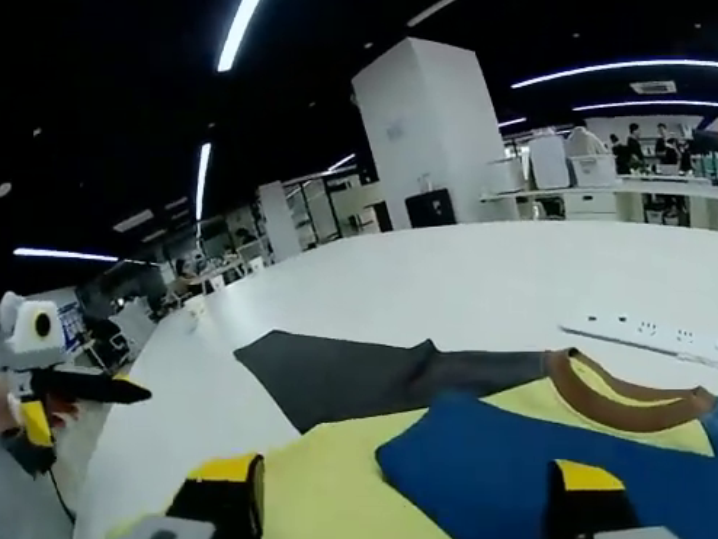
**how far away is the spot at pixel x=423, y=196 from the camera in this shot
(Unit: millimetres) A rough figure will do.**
2548 millimeters

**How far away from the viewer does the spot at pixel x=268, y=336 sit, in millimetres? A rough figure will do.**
493 millimeters

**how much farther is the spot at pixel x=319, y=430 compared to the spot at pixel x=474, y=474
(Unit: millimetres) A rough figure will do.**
77 millimeters

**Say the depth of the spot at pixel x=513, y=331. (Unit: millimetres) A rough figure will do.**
275 millimeters

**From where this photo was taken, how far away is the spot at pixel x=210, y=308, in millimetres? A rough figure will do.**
983 millimeters

